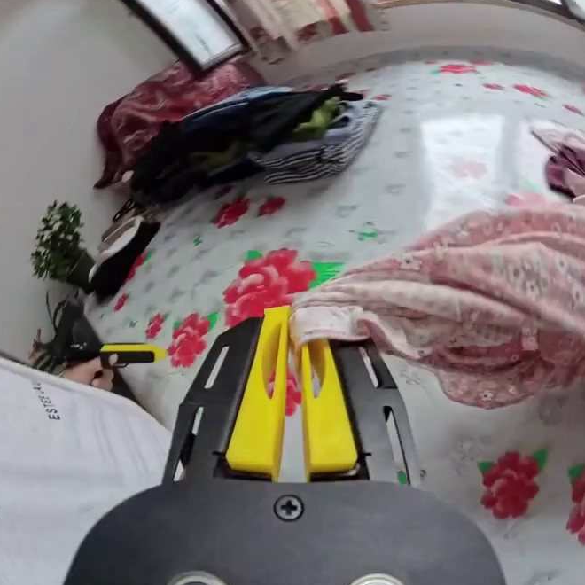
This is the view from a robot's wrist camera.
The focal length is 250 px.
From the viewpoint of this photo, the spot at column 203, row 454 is 55 mm away.
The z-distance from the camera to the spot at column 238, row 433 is 62 mm.
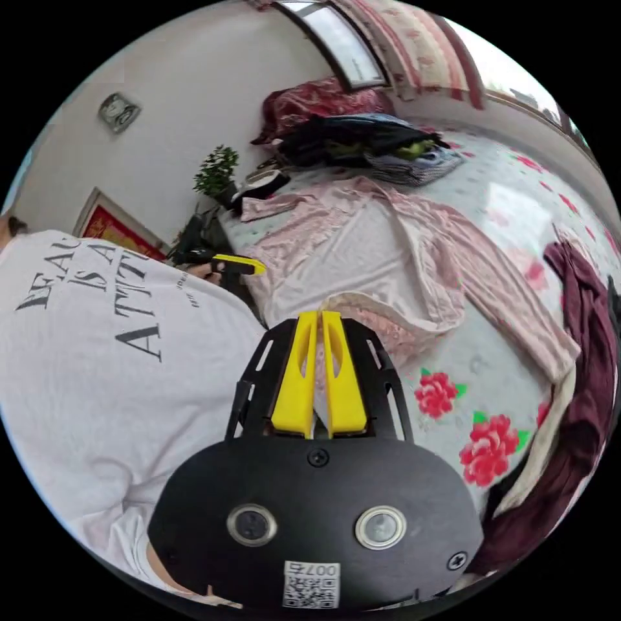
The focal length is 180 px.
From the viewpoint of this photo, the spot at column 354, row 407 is 63 mm away.
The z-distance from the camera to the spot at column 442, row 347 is 247 mm.
